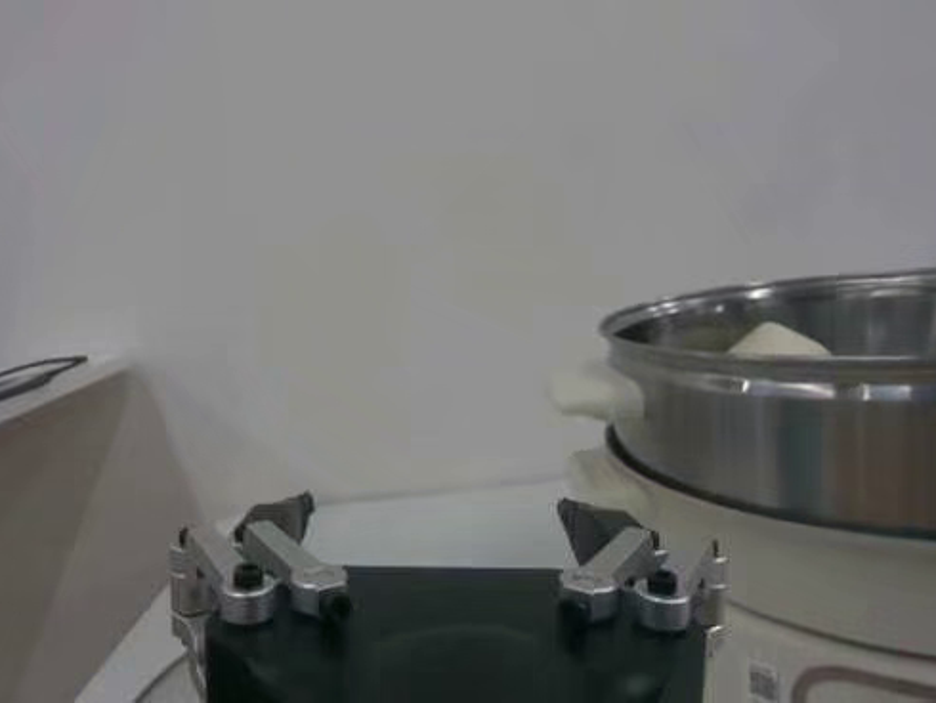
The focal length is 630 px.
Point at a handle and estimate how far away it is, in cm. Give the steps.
Pixel: (595, 394)
Edge pixels: (551, 390), (640, 390)
Span in the image = 640 - 551 = 89 px
Physical span ≈ 4.8 cm
Depth = focal length · physical span / span in the image = 630 · 4.8 / 89 = 34.0 cm
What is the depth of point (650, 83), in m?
0.669
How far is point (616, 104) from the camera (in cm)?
67.4
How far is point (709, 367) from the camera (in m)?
0.278
